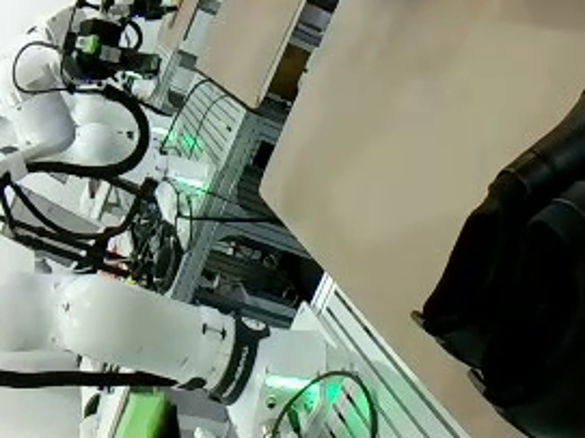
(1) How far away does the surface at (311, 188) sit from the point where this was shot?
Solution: ~1.040 meters
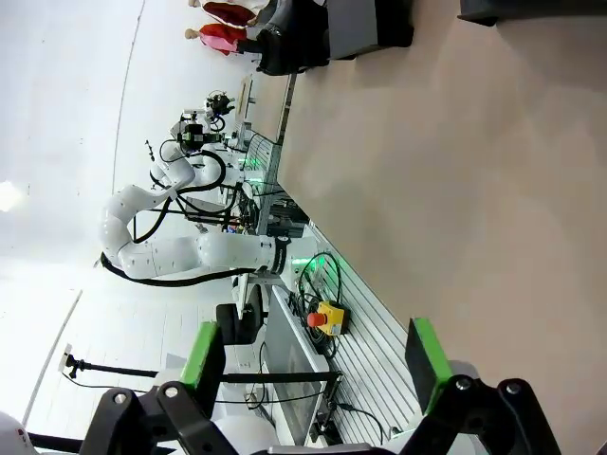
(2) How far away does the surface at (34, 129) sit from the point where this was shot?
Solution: ~3.320 meters
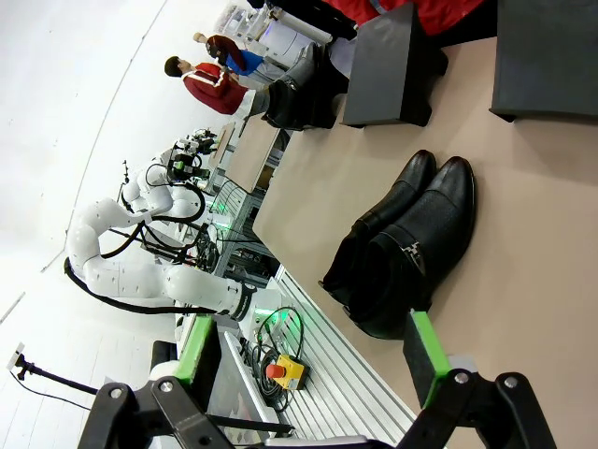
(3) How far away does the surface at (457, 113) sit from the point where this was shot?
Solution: ~0.500 meters
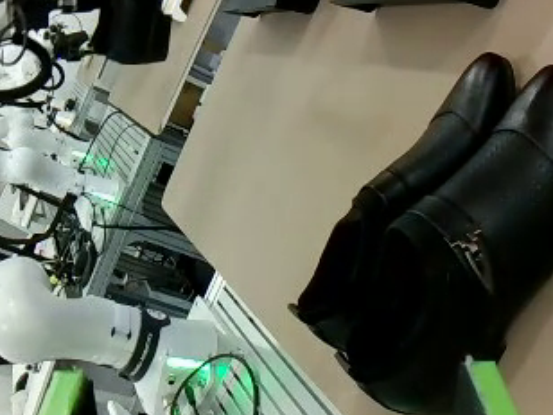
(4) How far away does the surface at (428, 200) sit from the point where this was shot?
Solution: ~0.438 meters
